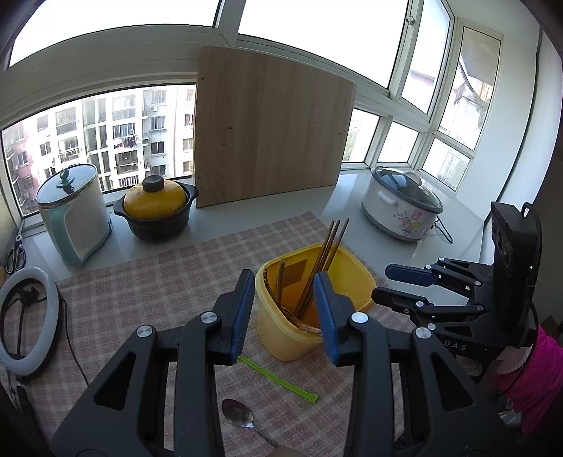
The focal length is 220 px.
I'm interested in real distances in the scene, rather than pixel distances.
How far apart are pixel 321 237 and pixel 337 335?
48.3cm

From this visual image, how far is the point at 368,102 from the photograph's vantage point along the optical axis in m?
0.772

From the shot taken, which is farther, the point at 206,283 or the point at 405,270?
the point at 206,283

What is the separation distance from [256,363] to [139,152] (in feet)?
1.904

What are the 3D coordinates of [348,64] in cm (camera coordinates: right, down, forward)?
(27.1, -64.8, 68.4)

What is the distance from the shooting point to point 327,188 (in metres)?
0.807

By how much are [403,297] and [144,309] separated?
374 millimetres

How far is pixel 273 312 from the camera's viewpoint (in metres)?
0.210

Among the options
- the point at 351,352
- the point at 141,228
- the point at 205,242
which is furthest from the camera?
the point at 205,242

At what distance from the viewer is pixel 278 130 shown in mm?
570

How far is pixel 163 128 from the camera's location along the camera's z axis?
0.490m

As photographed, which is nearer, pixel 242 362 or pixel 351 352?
pixel 351 352

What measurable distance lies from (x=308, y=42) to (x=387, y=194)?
573 millimetres

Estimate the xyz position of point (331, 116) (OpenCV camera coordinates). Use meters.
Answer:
(0.163, -0.356, 0.654)

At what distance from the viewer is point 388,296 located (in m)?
0.176

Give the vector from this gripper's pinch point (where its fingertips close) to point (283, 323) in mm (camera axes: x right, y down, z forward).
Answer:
(1, 66, 71)

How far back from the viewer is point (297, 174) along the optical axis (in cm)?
70.1

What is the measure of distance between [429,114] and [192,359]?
187.0 centimetres

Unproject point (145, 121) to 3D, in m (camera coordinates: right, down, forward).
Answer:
(-0.362, -0.268, 0.446)

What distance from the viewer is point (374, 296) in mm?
187

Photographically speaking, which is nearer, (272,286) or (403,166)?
(272,286)

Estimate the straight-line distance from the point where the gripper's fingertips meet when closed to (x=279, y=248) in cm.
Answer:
35.8

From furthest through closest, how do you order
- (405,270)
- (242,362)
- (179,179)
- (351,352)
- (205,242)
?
(179,179) → (205,242) → (242,362) → (405,270) → (351,352)

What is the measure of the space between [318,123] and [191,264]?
55.5 centimetres

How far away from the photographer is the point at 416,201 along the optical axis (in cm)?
52.1

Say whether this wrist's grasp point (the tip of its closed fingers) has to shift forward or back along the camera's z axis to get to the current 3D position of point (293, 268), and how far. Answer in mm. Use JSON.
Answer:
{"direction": "forward", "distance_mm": 172}

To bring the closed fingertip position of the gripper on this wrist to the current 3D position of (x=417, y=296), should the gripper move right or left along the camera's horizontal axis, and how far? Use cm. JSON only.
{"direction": "right", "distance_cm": 12.3}
